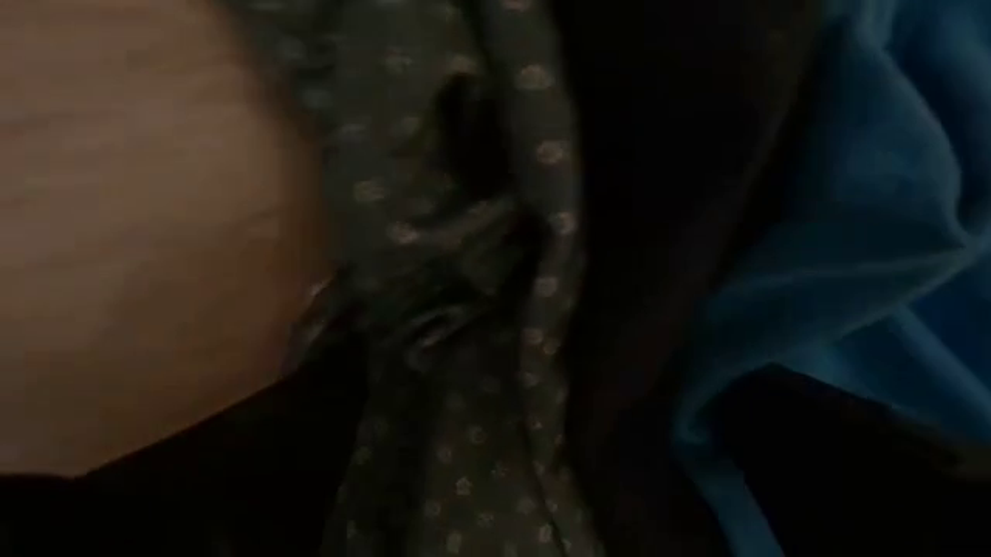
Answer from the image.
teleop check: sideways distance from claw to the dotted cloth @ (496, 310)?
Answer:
To line the gripper up with the dotted cloth @ (496, 310), it needs to move 11 millimetres to the left.
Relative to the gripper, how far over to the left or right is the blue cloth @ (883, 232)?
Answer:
The horizontal offset in the image from the tool tip to the blue cloth @ (883, 232) is 59 millimetres to the right.
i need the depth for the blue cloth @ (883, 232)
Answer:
The photo places the blue cloth @ (883, 232) at a depth of 89 millimetres.
